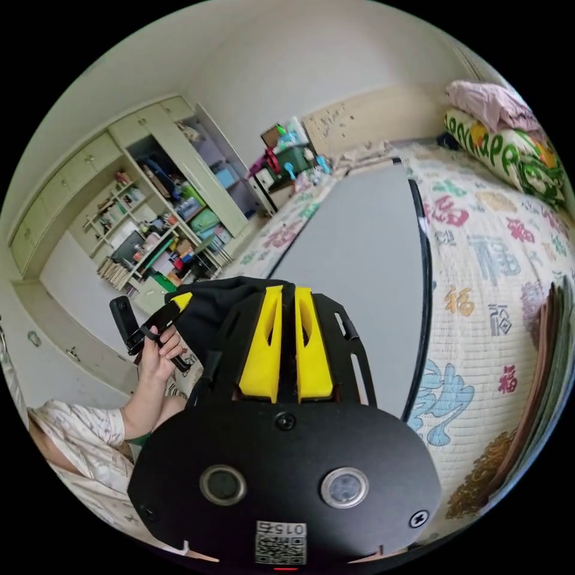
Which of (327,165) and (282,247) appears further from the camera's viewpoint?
(327,165)

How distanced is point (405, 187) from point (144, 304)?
3536 mm

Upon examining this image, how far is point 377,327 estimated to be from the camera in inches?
15.23

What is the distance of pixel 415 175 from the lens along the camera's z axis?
2.517 ft

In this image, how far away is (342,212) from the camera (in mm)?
864

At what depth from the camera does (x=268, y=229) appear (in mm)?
1350

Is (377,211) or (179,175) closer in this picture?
(377,211)

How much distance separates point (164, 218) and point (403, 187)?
3.480 meters

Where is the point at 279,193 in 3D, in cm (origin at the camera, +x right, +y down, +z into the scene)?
(-10.1, -153.1, 237.3)

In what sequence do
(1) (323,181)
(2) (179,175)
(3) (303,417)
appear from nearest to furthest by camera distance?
(3) (303,417) → (1) (323,181) → (2) (179,175)

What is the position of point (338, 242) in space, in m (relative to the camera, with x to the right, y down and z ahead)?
(0.229, -0.217, 0.703)

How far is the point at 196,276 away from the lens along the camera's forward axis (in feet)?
10.827

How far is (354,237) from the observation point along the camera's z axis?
66.6 cm

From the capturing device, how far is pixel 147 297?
2.291m

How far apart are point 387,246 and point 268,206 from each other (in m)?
2.825

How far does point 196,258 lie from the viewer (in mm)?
2776

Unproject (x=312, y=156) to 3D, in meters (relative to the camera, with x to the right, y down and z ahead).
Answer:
(0.391, -2.001, 2.009)

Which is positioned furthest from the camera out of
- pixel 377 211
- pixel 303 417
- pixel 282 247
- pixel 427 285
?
pixel 282 247

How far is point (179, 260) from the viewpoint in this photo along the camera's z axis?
9.454 ft

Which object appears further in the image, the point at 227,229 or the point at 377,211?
the point at 227,229

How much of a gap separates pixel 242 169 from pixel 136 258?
266.1cm

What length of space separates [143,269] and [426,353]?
3444mm

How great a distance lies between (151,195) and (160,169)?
1.750 ft
